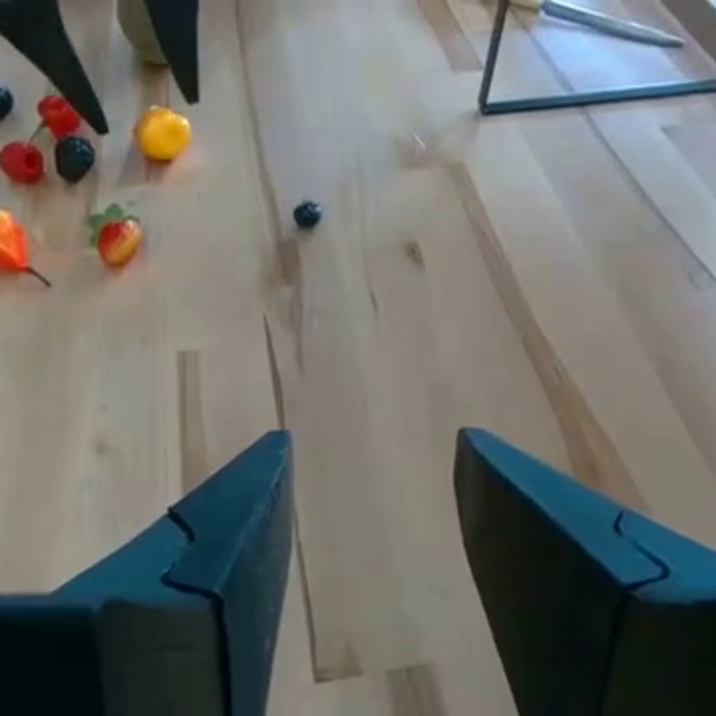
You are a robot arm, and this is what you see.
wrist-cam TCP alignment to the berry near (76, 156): left: 15.7 centimetres, up: 3.1 centimetres
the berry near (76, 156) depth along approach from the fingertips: 30.0 centimetres
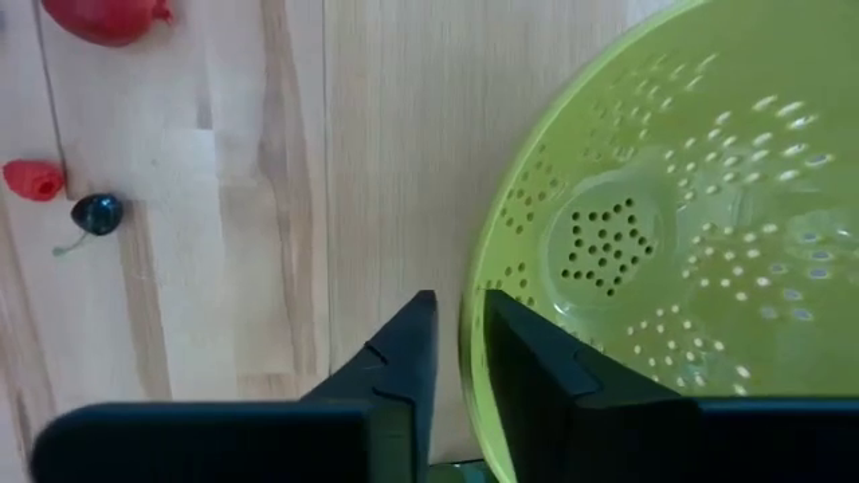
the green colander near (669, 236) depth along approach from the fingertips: 6.5 centimetres
